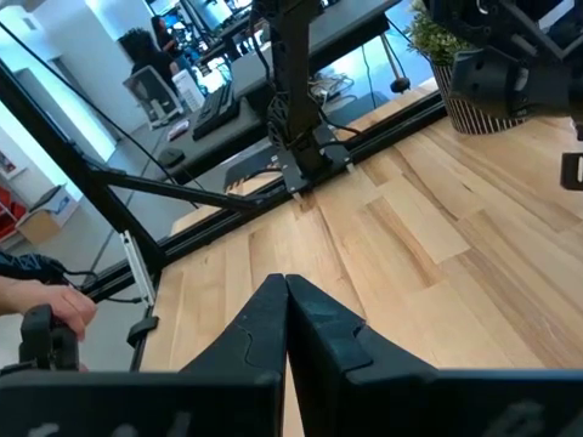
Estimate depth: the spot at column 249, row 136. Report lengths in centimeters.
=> 104.0 centimeters
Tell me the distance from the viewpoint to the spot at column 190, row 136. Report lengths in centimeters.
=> 122.0 centimeters
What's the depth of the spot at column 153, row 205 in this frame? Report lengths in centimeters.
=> 88.4 centimeters
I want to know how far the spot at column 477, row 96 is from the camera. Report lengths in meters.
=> 0.304 meters
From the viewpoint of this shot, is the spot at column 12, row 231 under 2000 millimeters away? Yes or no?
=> No
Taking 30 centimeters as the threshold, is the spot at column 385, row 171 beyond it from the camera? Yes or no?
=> Yes
